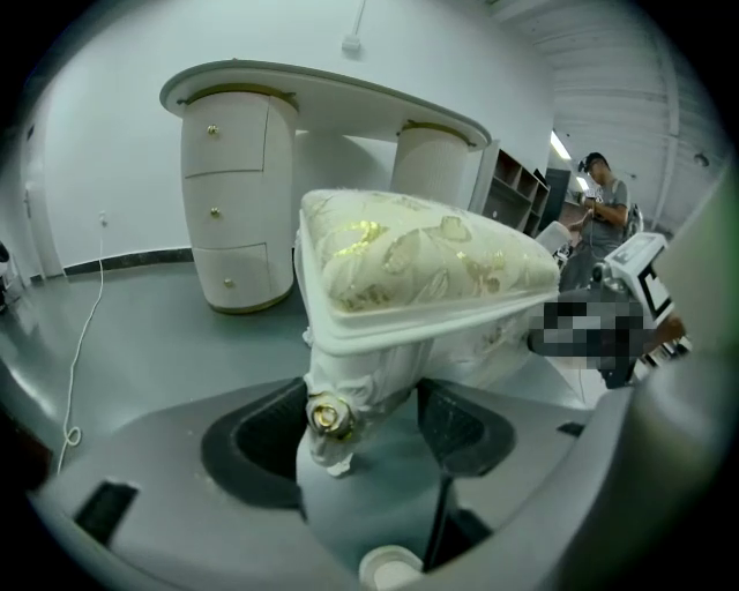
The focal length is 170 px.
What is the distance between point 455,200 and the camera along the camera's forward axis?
0.593 meters

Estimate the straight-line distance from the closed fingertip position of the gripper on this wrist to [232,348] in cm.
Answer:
54.4

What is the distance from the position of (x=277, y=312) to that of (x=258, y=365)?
20.9 centimetres

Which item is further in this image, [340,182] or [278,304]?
[340,182]

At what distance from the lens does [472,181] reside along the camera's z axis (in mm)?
981

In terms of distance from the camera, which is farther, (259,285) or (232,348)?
(259,285)

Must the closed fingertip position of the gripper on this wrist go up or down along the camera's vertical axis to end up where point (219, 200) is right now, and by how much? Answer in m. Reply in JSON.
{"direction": "up", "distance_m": 0.303}

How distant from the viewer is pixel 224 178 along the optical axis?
1.050ft

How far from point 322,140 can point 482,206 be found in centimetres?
103.2

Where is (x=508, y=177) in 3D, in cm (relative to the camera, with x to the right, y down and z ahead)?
(105.5, -88.8, 95.5)

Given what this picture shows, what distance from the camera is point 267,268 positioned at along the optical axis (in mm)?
516

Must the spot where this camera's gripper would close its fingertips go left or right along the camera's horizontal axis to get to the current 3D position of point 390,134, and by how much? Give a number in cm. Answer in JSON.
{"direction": "right", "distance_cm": 8.8}

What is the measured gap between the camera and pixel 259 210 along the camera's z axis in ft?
1.386

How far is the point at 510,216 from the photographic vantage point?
1154mm

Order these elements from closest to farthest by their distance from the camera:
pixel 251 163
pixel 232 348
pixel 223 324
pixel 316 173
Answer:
pixel 251 163 → pixel 232 348 → pixel 223 324 → pixel 316 173

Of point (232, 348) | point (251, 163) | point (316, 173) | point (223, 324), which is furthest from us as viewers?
point (316, 173)

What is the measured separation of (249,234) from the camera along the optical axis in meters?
0.434

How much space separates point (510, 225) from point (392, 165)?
3.826ft

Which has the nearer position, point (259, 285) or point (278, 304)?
point (259, 285)

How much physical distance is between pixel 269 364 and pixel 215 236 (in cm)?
39.6

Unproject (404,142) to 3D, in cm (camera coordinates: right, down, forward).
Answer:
(12.9, -55.3, 50.8)

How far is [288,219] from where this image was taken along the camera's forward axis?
0.533 metres

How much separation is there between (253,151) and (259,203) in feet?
0.478

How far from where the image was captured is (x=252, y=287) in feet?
1.674

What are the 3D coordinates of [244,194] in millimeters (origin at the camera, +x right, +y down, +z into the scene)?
(-338, -270, 373)

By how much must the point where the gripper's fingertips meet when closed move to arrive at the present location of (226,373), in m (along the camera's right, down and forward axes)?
(-0.399, 0.165, 0.265)

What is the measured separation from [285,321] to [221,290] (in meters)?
0.242
